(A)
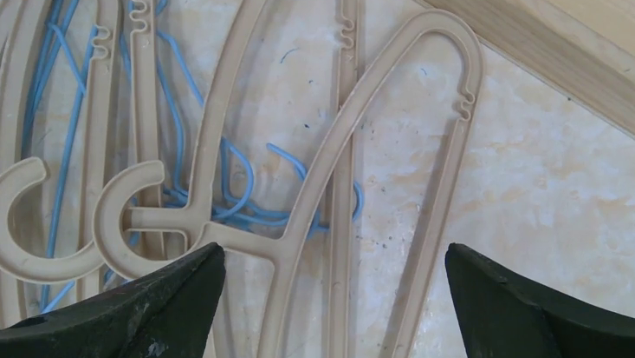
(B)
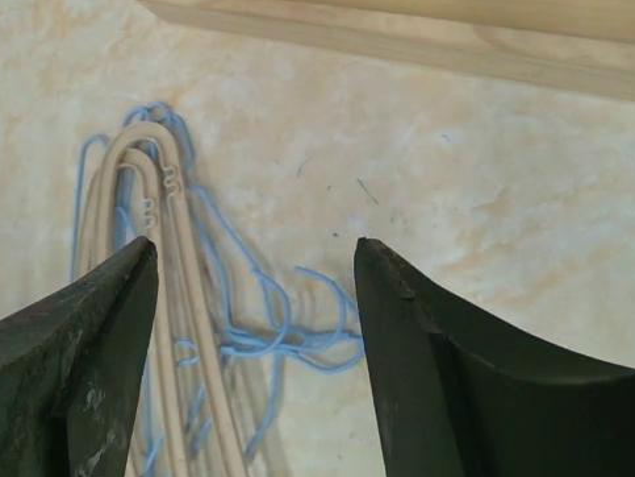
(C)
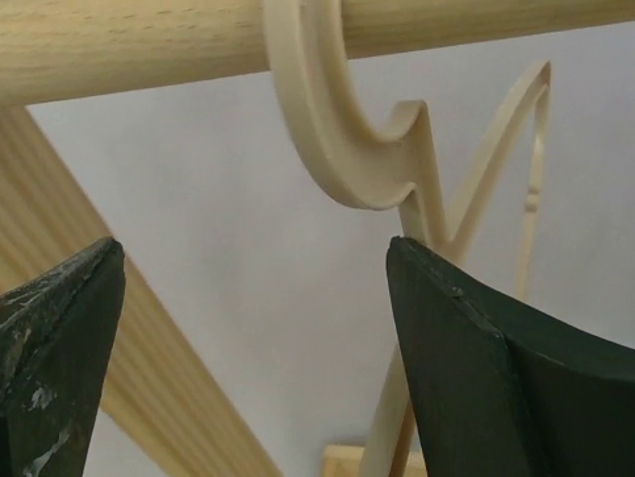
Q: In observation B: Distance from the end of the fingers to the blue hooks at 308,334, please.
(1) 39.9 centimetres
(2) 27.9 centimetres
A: (2) 27.9 centimetres
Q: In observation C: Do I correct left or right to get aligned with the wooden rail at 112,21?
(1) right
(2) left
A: (2) left
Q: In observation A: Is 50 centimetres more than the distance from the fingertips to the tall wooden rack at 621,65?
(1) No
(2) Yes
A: (2) Yes
